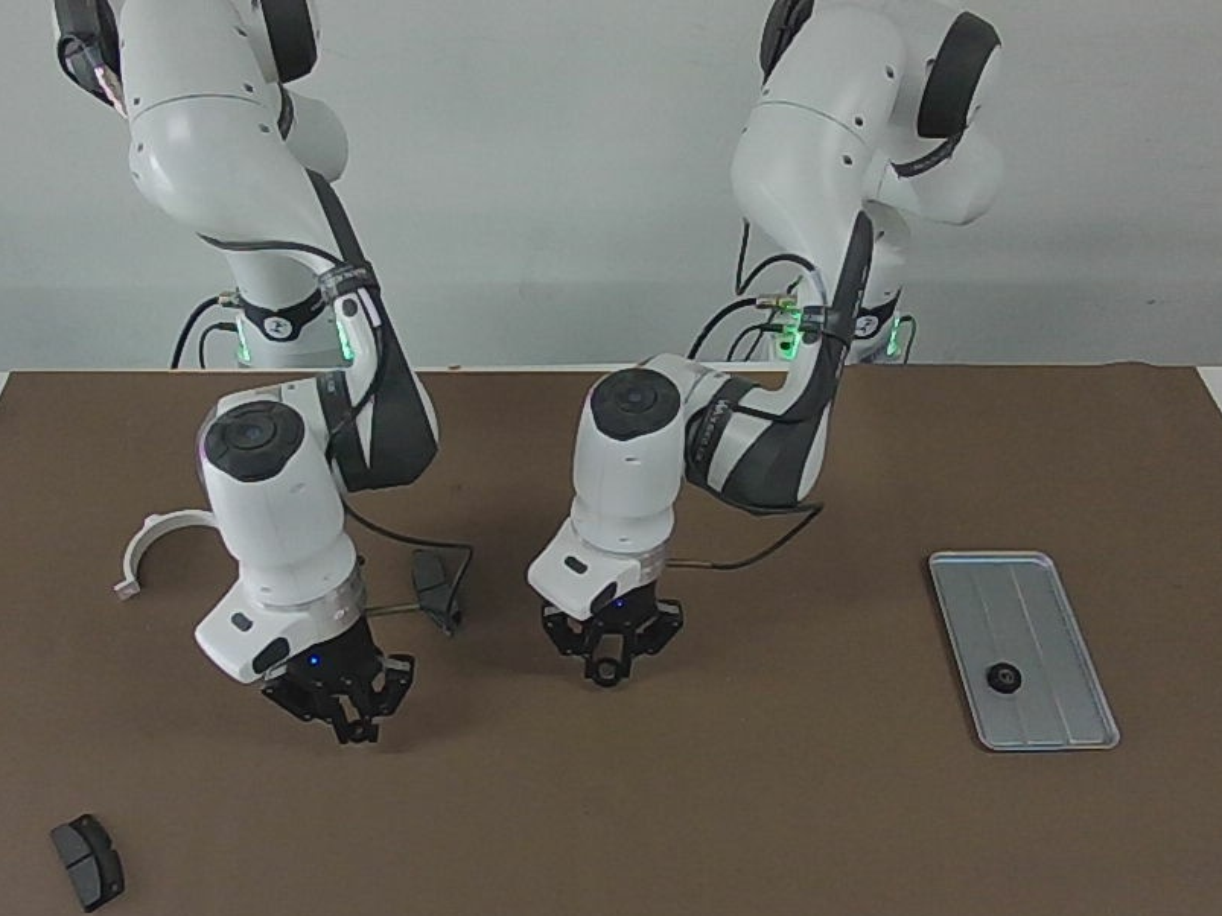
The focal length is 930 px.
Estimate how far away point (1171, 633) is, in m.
1.025
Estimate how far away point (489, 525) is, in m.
1.096
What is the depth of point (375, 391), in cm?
72.5
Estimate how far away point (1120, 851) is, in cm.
88.2
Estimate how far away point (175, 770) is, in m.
0.907
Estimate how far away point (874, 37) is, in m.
0.746
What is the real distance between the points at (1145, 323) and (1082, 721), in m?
1.485
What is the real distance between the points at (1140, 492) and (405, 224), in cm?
131.4
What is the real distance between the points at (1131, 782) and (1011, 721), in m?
0.123
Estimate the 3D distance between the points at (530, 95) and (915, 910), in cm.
138.1
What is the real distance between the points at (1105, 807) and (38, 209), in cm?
190.9
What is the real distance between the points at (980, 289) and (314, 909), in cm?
178.0
